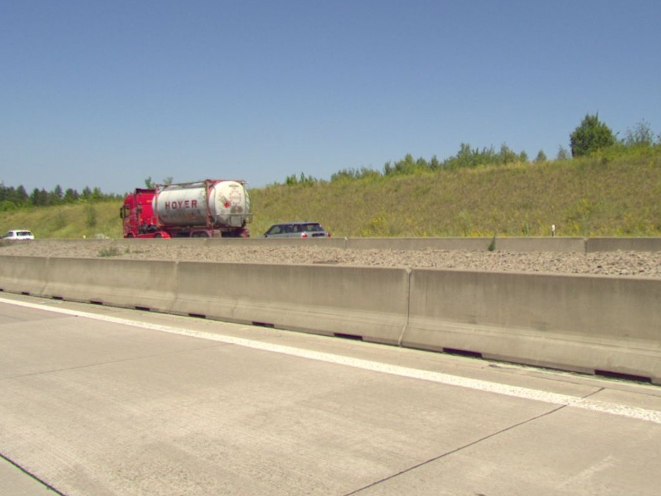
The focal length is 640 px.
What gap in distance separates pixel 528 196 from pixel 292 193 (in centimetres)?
2459

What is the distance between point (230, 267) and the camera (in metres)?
11.6

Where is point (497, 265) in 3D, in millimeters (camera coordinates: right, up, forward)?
(2424, -239, 9122)

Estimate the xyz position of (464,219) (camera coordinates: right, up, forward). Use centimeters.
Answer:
(806, 162, 3792)

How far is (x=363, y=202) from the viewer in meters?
47.4

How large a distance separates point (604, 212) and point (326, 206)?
2330 centimetres

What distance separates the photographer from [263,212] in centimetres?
3610

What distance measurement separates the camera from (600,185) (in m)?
34.3

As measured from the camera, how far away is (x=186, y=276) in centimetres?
1266

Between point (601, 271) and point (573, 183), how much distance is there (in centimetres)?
3025

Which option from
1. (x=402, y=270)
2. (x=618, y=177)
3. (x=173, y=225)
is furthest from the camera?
(x=173, y=225)

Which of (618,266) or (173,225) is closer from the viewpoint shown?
(618,266)

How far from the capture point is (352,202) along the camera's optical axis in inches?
1906

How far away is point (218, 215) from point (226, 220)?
20.5 inches

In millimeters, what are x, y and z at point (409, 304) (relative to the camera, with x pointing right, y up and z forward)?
(1068, -724, 8508)

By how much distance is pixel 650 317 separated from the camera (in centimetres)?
618

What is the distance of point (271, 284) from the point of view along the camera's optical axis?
10729 mm

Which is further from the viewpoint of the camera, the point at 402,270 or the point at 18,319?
the point at 18,319

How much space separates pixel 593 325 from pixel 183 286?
27.2ft

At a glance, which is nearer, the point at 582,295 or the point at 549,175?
the point at 582,295

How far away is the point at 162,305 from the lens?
13035 millimetres

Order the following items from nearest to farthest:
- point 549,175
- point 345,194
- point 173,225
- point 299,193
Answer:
point 549,175, point 173,225, point 345,194, point 299,193

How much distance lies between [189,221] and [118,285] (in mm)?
25481
